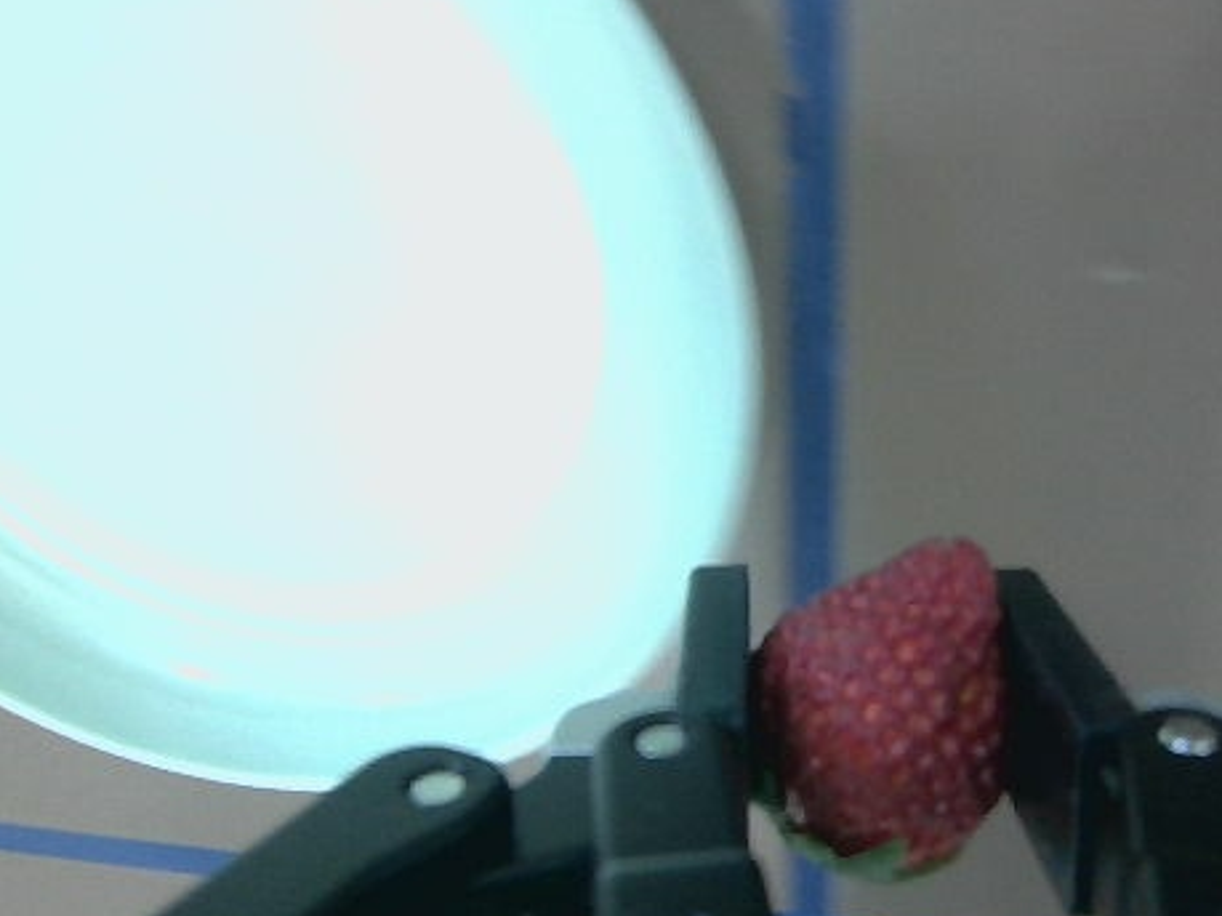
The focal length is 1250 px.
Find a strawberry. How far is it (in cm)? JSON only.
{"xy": [879, 696], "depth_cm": 12.5}
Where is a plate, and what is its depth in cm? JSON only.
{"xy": [334, 347], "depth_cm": 22.2}
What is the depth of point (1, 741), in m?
0.289
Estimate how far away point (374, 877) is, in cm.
9.3
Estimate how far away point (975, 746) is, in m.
0.126
